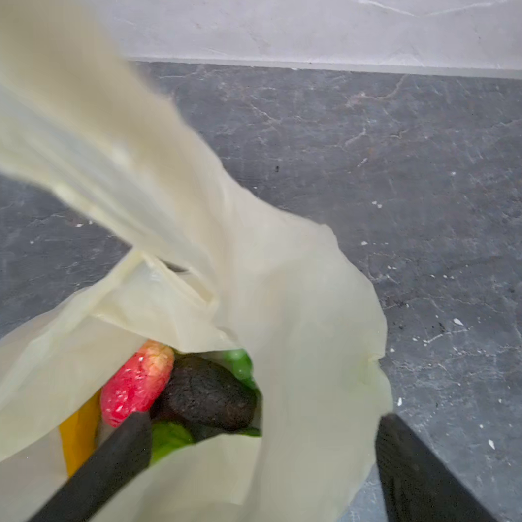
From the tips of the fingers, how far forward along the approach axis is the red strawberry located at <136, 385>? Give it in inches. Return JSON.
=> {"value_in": 5.1}
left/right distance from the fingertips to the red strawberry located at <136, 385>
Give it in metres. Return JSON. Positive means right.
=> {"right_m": -0.103}
